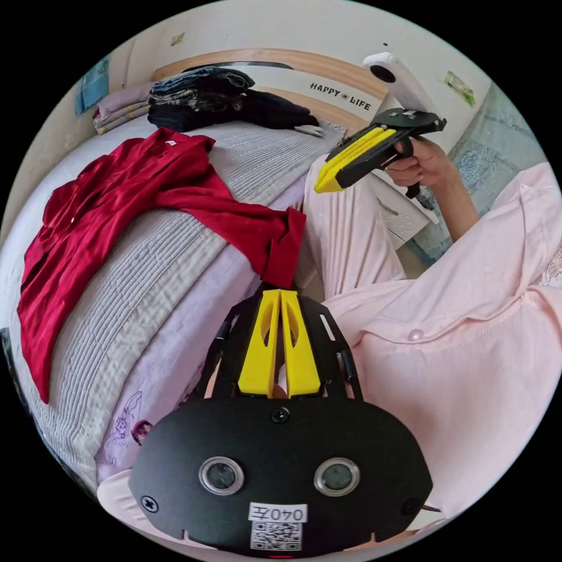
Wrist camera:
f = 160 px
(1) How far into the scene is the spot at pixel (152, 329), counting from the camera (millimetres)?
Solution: About 159 millimetres from the camera.
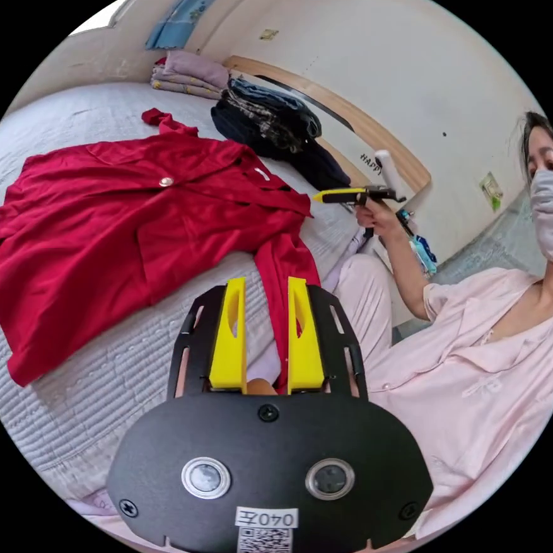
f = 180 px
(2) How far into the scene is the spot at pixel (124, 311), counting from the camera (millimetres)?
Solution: About 147 millimetres from the camera.
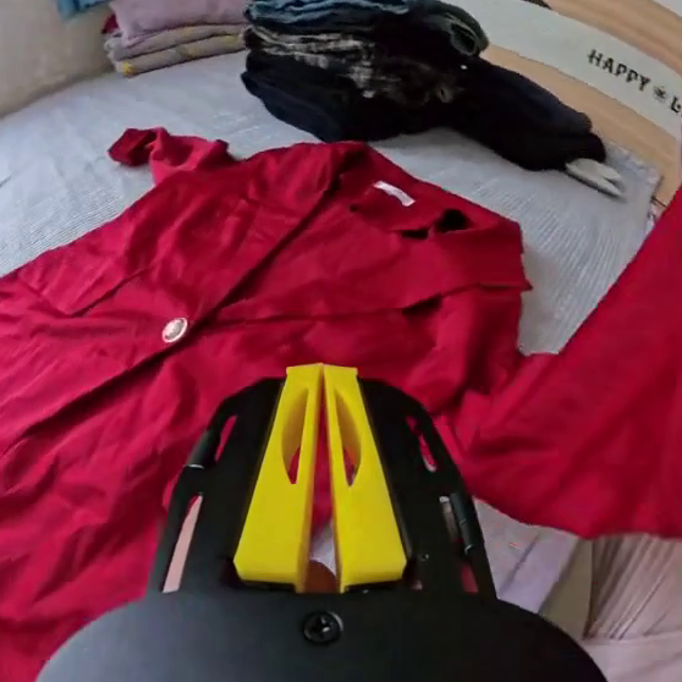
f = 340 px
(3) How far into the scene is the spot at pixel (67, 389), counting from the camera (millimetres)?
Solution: About 233 millimetres from the camera.
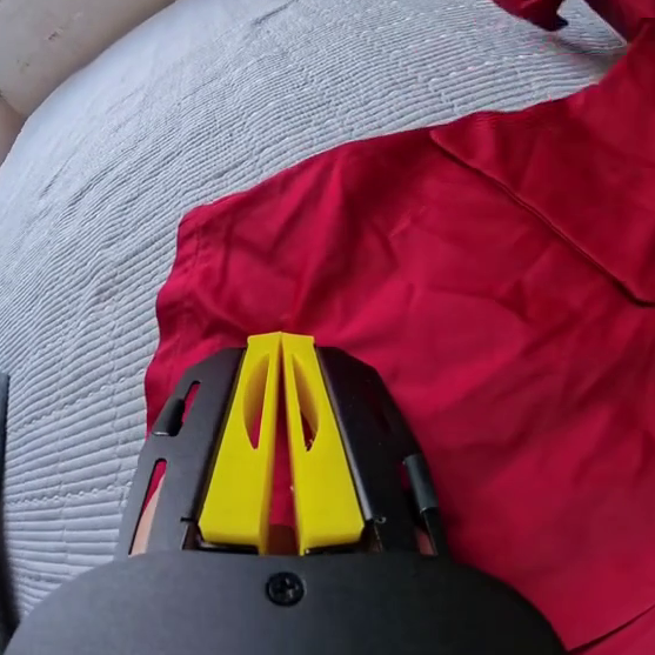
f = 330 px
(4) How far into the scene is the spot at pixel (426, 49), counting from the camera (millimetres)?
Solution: About 233 millimetres from the camera.
